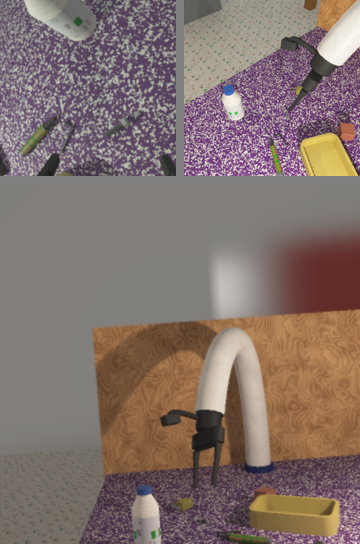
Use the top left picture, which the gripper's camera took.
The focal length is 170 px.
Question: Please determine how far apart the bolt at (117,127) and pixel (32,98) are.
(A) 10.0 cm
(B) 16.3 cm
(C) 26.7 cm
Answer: B

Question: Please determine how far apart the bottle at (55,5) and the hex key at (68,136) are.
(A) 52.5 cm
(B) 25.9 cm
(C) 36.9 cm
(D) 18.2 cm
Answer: D

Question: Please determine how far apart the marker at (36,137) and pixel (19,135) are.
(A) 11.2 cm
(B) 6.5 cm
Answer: B

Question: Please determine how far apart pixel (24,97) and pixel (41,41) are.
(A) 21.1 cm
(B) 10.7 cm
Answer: B

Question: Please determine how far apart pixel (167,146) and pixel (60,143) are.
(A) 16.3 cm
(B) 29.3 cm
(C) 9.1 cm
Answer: A

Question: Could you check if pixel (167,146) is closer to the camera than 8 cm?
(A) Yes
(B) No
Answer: B

